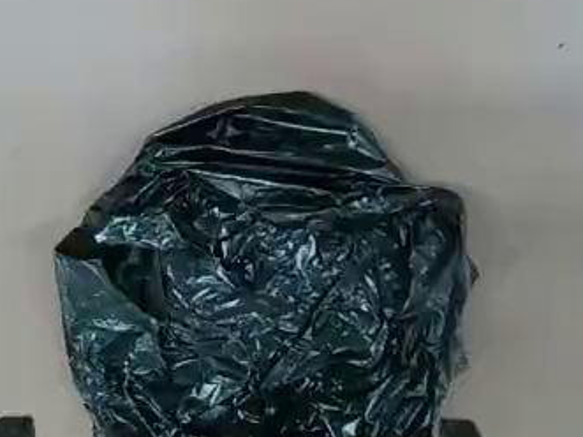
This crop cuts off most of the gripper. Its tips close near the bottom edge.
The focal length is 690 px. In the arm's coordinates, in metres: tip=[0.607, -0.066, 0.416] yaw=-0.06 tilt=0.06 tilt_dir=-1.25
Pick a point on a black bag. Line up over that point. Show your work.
Black bag: at (266, 323)
Going straight down, the gripper lands at: (264, 186)
Gap right in the picture: about 0.001 m
Gap up in the picture: about -0.121 m
Picture right, in the arm's axes = (cos(yaw), sin(yaw)) = (cos(-0.06), sin(-0.06)) = (0.998, -0.060)
Picture up, in the arm's axes = (-sin(yaw), cos(yaw)) = (0.060, 0.998)
Move = gap right * picture right + gap up * picture up = 0.001 * (0.998, -0.060) + (-0.121) * (0.060, 0.998) = (-0.006, -0.121) m
New position = tip + move = (0.607, -0.066) + (-0.006, -0.121) = (0.601, -0.187) m
Length of the move = sqrt((-0.006)^2 + (-0.121)^2) = 0.121 m
Lined up to begin with (within 0.02 m)? 0.121 >= 0.02, so no
